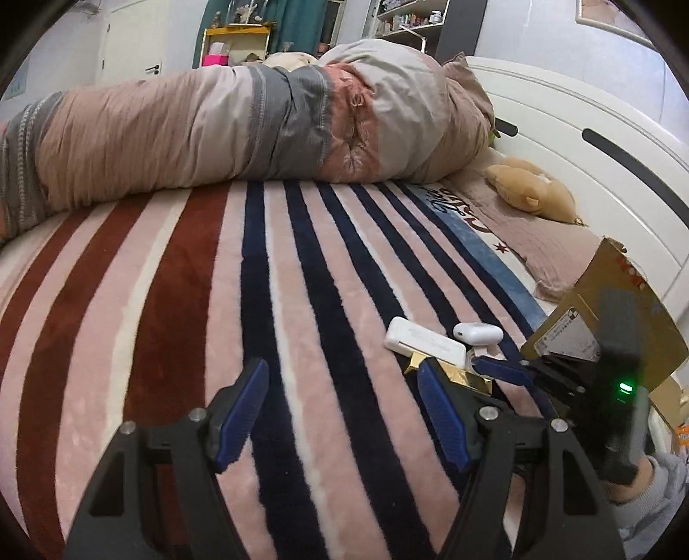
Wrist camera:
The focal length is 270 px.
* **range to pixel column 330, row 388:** 20.4 cm.
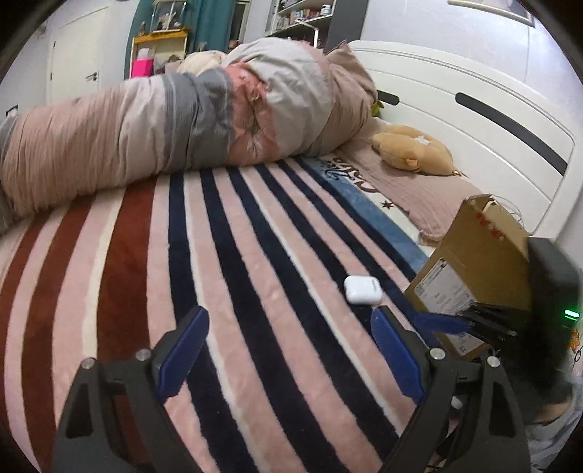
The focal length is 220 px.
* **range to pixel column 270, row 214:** 40.2 cm.
